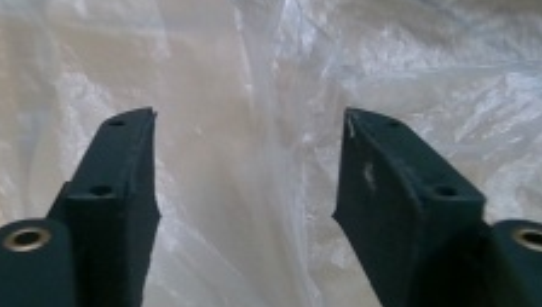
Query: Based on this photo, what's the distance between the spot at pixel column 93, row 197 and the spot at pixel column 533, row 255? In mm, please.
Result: 56
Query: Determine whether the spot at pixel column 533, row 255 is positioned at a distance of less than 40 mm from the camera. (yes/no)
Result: no
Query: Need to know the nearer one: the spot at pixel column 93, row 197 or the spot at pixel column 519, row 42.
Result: spot at pixel column 93, row 197
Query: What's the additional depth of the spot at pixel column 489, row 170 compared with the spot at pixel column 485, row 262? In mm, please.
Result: 109
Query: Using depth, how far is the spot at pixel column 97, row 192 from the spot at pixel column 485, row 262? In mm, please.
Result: 53
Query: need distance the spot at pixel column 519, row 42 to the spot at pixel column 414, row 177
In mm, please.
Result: 134
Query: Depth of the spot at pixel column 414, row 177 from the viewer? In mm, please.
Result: 80
